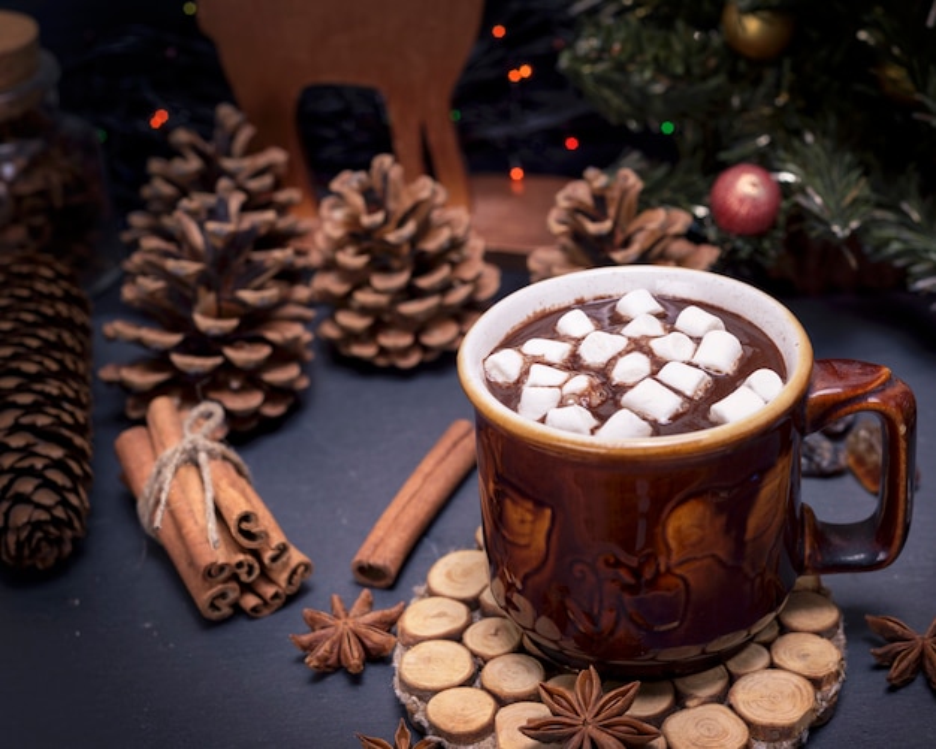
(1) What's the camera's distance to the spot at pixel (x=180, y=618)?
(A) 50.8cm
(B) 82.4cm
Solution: A
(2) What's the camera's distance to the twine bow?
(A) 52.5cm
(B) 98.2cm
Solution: A
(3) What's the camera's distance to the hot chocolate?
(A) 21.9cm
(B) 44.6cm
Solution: B
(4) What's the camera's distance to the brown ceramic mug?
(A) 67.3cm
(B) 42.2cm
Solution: B
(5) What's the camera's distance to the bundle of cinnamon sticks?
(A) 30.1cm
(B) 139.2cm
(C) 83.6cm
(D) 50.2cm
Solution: D
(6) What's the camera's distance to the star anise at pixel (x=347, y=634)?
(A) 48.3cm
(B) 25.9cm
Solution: A
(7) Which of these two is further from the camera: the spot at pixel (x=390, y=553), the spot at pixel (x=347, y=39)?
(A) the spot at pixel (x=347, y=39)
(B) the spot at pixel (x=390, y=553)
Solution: A
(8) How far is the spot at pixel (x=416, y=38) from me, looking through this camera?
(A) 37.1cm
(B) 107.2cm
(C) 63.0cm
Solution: C
